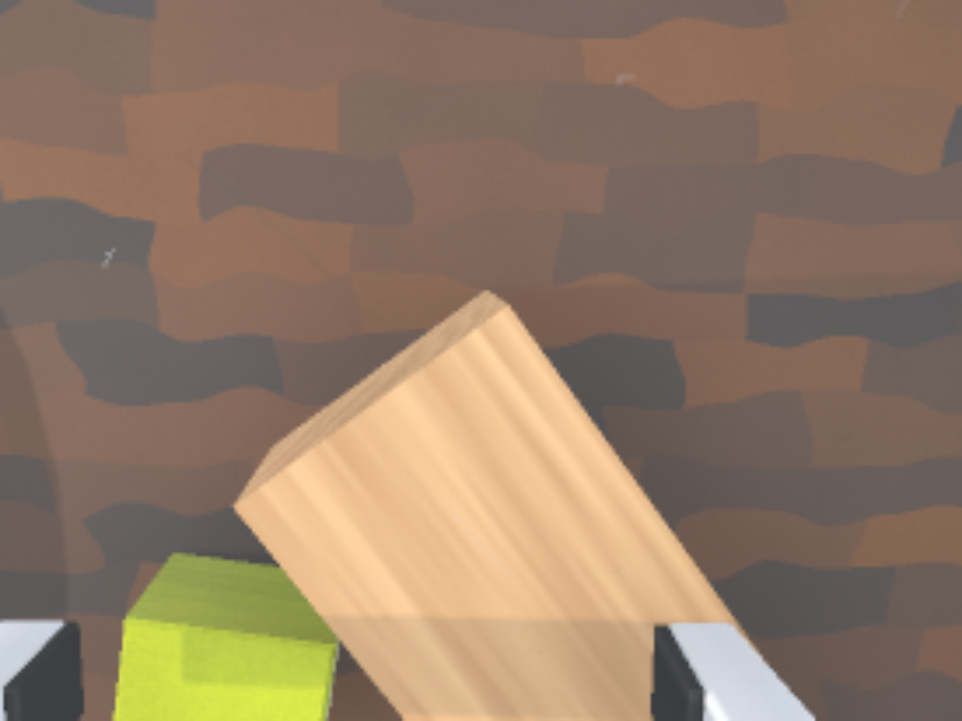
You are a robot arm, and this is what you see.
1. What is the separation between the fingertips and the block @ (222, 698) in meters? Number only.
0.027
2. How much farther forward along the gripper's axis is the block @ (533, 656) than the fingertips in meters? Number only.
0.005
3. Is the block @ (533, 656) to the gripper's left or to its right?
right
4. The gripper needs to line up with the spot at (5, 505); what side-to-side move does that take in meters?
0.066 to the left
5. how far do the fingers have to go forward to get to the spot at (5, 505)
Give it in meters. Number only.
0.040
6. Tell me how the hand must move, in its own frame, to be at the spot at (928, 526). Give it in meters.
0.099 to the right, 0.005 up, 0.046 forward
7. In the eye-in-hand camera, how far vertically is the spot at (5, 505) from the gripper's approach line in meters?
0.011 up
